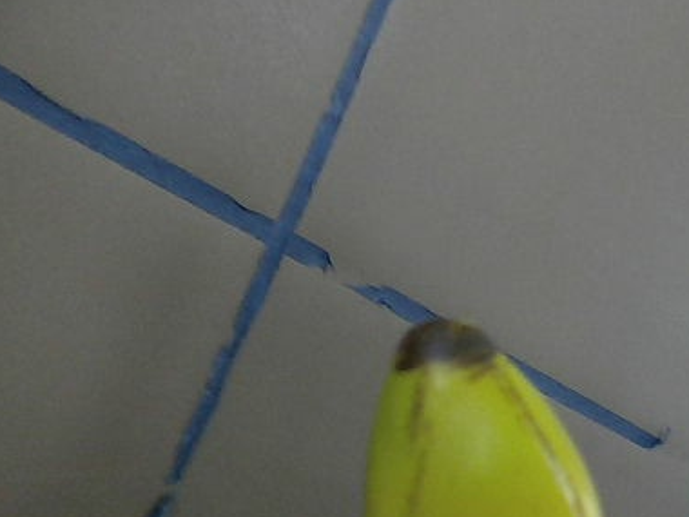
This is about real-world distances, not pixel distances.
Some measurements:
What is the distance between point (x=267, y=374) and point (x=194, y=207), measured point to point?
78 millimetres
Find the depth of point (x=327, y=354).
375 millimetres
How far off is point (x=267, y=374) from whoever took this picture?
360 millimetres
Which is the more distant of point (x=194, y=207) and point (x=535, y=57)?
point (x=535, y=57)
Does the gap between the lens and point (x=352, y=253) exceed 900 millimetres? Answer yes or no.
no
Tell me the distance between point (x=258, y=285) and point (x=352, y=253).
48 millimetres
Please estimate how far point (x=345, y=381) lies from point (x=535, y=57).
195 millimetres
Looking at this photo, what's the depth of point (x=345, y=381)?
383 millimetres
